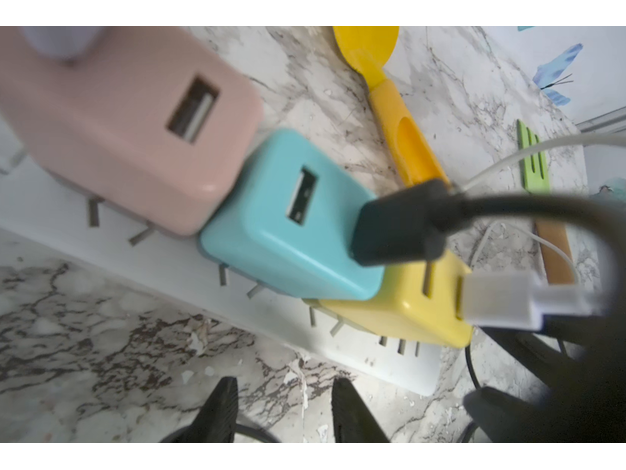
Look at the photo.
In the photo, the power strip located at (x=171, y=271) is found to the left of the gripper.
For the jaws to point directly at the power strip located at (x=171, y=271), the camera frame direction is up.
